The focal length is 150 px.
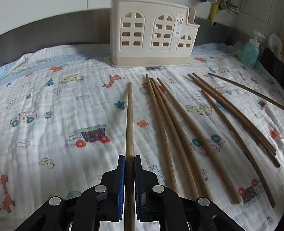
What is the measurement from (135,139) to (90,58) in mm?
243

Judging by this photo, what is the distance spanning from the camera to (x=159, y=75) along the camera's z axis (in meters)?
0.287

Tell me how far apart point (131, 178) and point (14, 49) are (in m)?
0.412

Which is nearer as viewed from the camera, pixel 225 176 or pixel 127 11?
pixel 225 176

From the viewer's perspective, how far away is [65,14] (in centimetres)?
26.2

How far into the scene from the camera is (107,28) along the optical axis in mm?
338

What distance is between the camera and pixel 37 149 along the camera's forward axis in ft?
0.472

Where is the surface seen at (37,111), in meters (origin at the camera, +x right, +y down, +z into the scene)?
(-0.158, -0.008, 0.186)

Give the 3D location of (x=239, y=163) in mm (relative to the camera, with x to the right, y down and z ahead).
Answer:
(134, 63, 163)

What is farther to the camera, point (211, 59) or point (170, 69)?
point (211, 59)

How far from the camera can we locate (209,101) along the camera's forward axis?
0.246m

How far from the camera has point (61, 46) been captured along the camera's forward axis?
0.298 meters

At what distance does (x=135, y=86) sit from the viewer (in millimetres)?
251

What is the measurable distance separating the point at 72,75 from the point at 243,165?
327mm

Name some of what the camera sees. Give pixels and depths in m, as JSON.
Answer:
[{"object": "wooden chopstick", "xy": [128, 120], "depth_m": 0.168}, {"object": "white cartoon-print cloth", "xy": [32, 115], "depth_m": 0.179}]

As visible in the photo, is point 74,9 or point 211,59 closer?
point 74,9

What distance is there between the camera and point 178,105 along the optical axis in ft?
0.732

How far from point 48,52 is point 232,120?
0.418m
